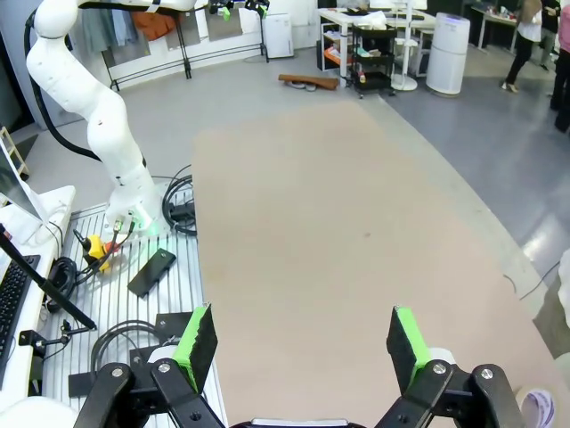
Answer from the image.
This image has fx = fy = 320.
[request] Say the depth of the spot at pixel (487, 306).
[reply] around 53.1 centimetres
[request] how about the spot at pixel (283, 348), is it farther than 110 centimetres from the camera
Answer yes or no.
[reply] no
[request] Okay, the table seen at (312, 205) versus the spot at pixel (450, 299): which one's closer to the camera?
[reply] the spot at pixel (450, 299)
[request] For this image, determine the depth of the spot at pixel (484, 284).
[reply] around 56.2 centimetres
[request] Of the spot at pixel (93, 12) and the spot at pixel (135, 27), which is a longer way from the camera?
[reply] the spot at pixel (135, 27)
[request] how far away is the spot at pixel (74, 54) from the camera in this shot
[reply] around 289.1 centimetres
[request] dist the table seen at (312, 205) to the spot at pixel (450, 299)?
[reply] around 37.0 centimetres
